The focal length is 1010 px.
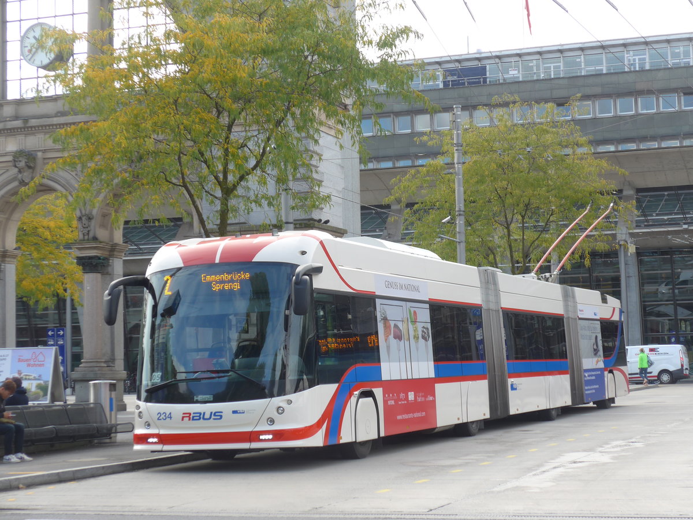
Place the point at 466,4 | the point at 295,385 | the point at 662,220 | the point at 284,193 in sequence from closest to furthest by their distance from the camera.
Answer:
the point at 295,385, the point at 284,193, the point at 466,4, the point at 662,220

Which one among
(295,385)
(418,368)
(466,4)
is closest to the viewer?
(295,385)

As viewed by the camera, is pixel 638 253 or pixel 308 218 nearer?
pixel 308 218

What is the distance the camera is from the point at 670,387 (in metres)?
42.2

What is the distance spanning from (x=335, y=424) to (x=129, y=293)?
4154 centimetres

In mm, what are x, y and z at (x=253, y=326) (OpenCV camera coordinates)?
(-1198, 849, 12969)

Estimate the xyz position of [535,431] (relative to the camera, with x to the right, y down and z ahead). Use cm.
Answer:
(360, 327, 1927)

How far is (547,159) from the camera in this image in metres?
31.5

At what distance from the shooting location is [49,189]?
25688 mm

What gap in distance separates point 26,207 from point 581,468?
18.6 metres

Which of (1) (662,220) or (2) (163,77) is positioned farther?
(1) (662,220)

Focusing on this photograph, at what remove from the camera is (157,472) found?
542 inches

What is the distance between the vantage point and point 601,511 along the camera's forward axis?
884 centimetres

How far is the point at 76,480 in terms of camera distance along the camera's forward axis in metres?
12.9

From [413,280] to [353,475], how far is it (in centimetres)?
483

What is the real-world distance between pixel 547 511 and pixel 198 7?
39.4 feet

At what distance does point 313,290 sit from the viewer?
1335 cm

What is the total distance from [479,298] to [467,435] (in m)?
2.60

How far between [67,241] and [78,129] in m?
16.4

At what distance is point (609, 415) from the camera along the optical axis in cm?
2359

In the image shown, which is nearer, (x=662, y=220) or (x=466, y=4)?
(x=466, y=4)

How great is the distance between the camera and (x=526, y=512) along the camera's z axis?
8.82 metres

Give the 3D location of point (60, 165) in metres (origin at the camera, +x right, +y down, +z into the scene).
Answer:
(-5.05, -1.67, 17.81)
